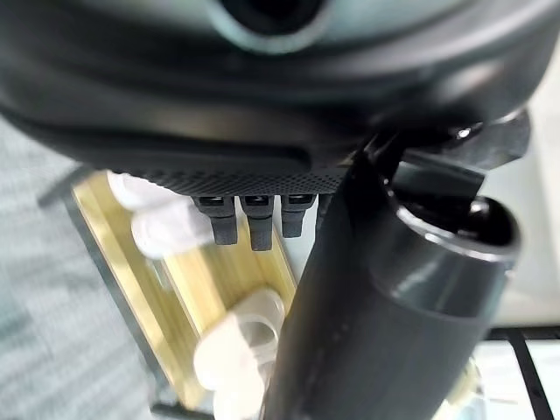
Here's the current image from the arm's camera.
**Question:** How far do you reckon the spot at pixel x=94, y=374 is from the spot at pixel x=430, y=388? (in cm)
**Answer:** Approximately 76.7 centimeters.

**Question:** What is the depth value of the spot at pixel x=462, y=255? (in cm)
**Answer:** Approximately 5.0 centimeters.

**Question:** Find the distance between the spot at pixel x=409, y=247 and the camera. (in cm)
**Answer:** Approximately 5.2 centimeters.

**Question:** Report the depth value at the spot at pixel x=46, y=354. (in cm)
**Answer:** Approximately 52.1 centimeters.

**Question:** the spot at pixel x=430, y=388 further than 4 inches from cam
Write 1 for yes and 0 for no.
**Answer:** 0

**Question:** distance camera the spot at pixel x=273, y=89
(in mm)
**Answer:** Approximately 47 millimeters.

